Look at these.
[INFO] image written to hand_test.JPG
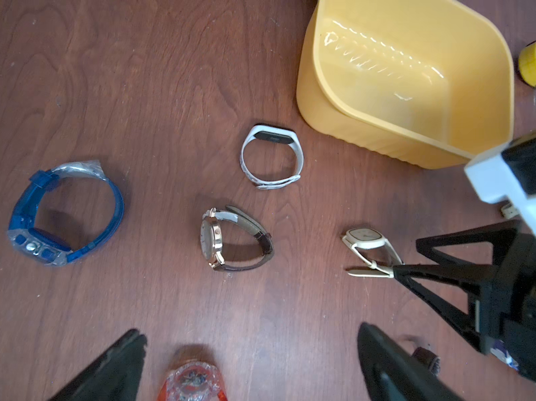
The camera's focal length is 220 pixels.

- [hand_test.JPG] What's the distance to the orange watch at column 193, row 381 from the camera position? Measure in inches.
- The camera is 6.9 inches from the orange watch at column 193, row 381.
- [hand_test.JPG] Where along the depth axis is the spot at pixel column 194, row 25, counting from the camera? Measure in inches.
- Depth: 9.2 inches.
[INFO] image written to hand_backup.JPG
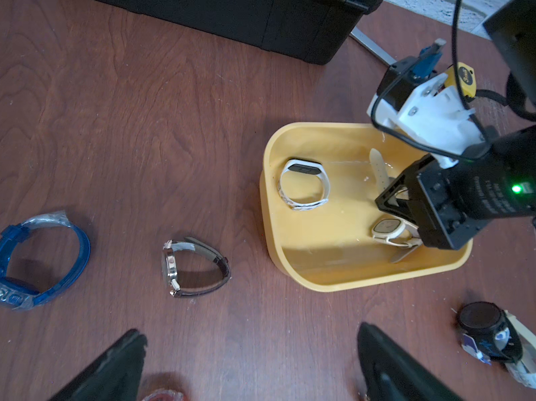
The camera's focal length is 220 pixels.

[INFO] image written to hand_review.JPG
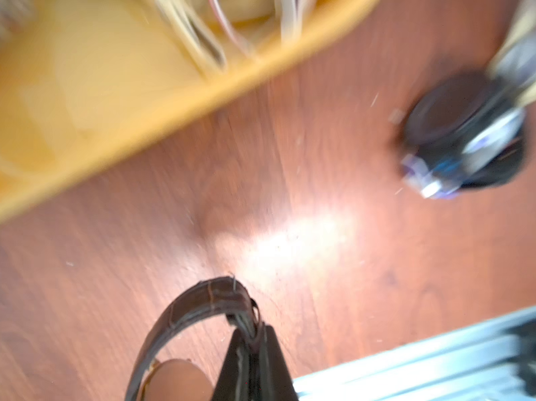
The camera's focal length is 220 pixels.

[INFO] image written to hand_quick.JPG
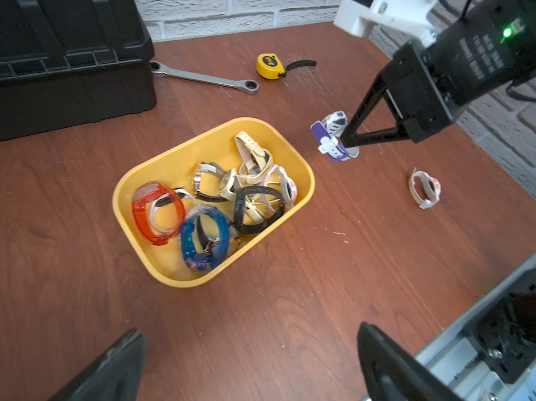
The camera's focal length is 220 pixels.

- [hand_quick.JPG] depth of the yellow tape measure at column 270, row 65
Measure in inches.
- It's roughly 19.2 inches from the lens.
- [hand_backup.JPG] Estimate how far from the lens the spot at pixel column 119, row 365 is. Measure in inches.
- It's roughly 2.8 inches from the lens.
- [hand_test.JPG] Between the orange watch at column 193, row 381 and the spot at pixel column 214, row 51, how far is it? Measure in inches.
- ~11.5 inches
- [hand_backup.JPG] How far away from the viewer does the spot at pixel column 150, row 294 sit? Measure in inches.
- I'd say 8.6 inches.
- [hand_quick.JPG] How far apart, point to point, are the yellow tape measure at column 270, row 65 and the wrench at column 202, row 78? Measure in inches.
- Roughly 5.9 inches in a straight line.
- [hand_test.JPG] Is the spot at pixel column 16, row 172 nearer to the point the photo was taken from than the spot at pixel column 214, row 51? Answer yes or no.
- yes
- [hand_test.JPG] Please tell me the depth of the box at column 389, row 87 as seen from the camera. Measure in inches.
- Approximately 12.1 inches.
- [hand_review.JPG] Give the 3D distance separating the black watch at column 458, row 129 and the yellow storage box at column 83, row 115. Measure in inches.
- About 8.6 inches apart.
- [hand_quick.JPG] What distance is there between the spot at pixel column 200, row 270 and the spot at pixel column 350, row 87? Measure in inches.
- Looks like 20.2 inches.
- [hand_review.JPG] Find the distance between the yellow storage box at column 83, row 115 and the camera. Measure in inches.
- About 5.2 inches from the camera.
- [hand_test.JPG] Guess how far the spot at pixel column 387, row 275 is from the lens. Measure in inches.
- Close to 10.1 inches.
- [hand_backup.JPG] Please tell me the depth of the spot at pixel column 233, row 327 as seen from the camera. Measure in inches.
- 9.2 inches, roughly.
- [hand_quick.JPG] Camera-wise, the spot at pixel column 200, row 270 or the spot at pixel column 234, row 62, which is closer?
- I'd say the spot at pixel column 200, row 270.
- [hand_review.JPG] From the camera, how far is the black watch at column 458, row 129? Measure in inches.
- 5.1 inches or so.
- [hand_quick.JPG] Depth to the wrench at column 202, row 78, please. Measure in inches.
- Maybe 17.9 inches.
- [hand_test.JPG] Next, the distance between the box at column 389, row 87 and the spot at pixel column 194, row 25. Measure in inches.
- Roughly 9.8 inches.
